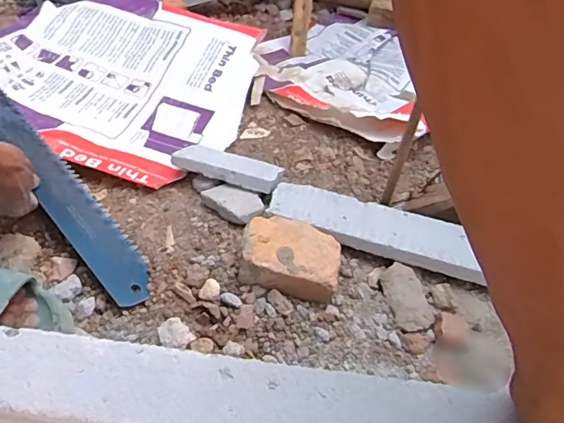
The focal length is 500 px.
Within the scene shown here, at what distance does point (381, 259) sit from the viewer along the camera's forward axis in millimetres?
607

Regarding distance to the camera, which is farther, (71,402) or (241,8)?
(241,8)

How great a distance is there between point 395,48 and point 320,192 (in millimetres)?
500

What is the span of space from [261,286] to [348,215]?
0.474 feet

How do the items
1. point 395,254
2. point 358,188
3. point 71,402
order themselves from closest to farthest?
point 71,402 → point 395,254 → point 358,188

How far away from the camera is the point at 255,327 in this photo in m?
0.533

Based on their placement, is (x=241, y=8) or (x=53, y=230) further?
(x=241, y=8)

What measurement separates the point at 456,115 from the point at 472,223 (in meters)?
0.059

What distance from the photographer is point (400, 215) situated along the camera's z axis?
2.079ft

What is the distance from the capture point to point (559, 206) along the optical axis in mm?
195

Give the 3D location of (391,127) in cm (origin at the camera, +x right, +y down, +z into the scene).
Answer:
(16.1, -12.3, 74.9)

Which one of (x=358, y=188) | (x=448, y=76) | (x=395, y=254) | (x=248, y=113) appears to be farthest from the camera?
(x=248, y=113)

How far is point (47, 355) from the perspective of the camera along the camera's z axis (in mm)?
306

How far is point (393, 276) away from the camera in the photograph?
1.905 feet

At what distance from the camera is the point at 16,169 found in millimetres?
504

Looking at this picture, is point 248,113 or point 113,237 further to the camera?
point 248,113

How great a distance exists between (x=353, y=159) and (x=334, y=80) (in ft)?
0.729

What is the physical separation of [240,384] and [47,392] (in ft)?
0.377

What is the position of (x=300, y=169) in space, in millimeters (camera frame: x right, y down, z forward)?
(26, -62, 743)

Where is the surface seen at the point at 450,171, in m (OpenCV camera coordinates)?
(0.074, -0.018, 0.227)

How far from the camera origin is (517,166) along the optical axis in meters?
0.195

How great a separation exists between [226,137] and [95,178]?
203 millimetres

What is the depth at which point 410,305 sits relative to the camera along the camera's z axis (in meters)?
0.558
